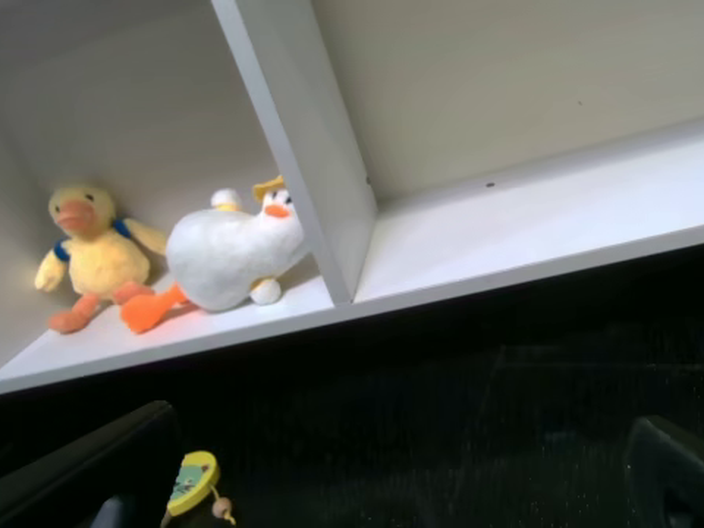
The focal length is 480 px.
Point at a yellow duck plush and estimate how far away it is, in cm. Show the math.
Pixel: (107, 261)
Edges: (90, 318), (112, 200)
Size in pixels = √((112 - 90)² + (318 - 200)²) = 120 px
True size ≈ 11.0 cm
Distance from the camera = focal length · true size / size in pixels = 480 · 11.0 / 120 = 44.0 cm
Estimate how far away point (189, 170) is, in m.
0.443
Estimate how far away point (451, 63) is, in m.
0.435
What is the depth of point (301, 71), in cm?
32.4
